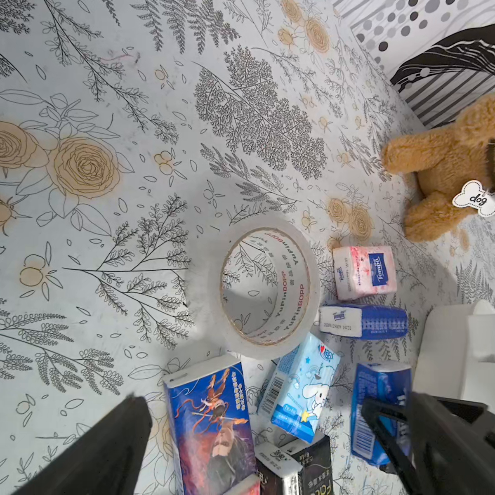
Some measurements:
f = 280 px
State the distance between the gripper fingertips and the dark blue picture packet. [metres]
Approximately 0.110m.
